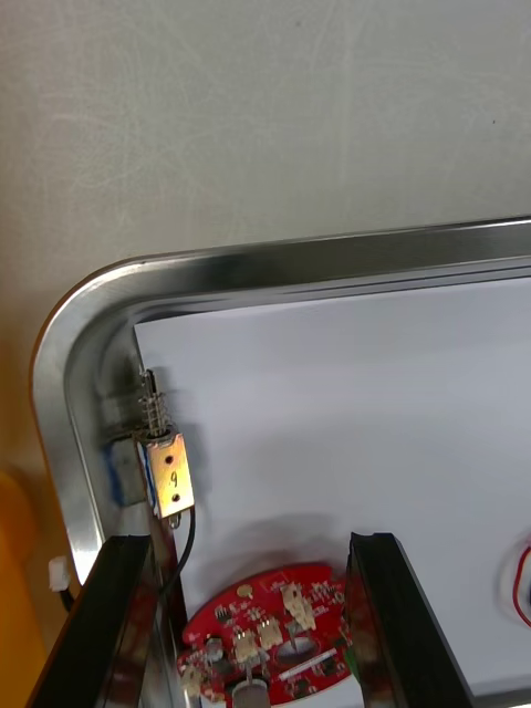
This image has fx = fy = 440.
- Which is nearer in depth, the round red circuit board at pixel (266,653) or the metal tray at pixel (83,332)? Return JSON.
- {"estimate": "metal tray"}
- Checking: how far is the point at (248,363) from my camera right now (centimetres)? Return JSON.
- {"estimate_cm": 15.5}
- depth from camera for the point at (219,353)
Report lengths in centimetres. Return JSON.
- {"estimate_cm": 15.2}
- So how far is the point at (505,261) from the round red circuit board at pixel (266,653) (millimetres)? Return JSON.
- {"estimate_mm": 177}
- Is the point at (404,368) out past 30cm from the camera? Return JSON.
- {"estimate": false}
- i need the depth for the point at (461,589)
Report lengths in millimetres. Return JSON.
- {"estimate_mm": 195}
